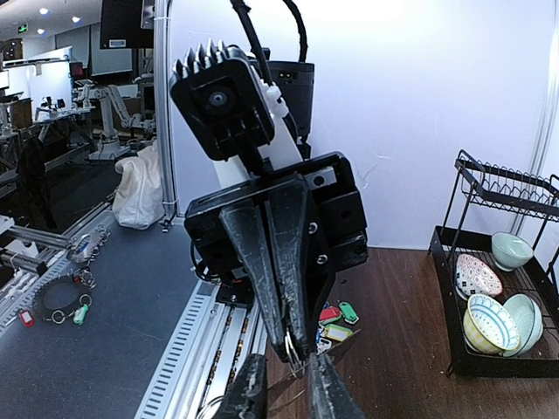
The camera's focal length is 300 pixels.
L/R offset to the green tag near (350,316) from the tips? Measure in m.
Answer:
0.118 meters right
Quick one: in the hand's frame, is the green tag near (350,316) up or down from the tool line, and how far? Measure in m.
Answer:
0.288 meters down
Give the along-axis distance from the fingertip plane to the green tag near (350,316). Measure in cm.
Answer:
31.5 centimeters
